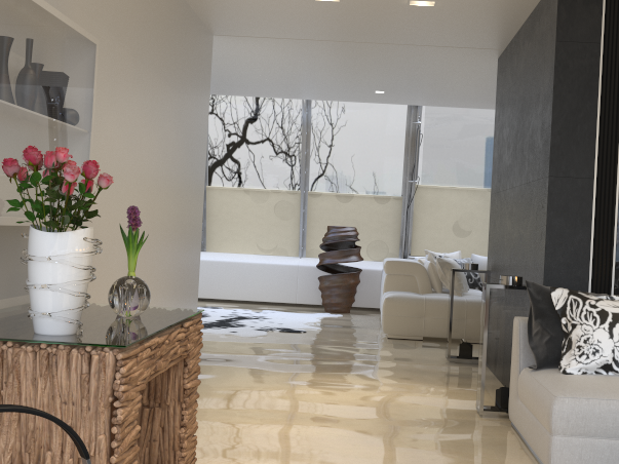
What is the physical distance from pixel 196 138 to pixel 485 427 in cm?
369

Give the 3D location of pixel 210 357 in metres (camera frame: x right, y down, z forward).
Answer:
(-0.85, 1.09, 8.00)

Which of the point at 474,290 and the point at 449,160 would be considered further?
the point at 449,160

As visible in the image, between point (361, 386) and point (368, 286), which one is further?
point (368, 286)

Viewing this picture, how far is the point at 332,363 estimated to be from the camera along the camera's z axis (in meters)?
7.98

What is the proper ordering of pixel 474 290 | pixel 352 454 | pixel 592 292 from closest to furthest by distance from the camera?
pixel 352 454
pixel 592 292
pixel 474 290

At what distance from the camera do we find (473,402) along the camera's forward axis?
21.1 feet

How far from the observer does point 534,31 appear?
21.8ft

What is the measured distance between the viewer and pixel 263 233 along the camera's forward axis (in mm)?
13974

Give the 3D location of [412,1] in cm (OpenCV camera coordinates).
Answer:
(77, -172, 672)

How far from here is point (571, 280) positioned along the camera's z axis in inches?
228

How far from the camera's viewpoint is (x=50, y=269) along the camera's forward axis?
3.13m

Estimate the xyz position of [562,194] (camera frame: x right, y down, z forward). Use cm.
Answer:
(163, -24, 579)

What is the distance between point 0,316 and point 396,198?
1033 centimetres

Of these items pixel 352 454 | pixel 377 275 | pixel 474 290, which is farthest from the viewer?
pixel 377 275

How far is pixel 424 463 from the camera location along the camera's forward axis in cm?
466

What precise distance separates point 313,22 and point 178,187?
1.80 metres

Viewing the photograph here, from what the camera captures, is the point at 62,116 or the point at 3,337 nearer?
the point at 3,337

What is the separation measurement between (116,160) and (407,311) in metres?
5.17

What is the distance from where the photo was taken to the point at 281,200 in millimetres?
13798

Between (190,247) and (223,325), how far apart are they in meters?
2.68

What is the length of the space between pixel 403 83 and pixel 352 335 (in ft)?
9.64

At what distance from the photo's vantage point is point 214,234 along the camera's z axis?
553 inches
